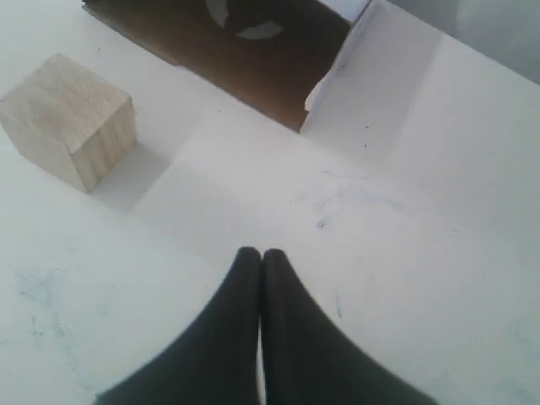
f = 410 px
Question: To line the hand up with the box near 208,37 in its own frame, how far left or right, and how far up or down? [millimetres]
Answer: left 56 millimeters, up 64 millimeters

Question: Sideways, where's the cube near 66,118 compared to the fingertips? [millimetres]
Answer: left 132 millimeters

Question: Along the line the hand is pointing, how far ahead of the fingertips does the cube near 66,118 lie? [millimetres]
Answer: 176 millimeters

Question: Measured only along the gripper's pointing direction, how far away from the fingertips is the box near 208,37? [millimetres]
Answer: 347 millimeters

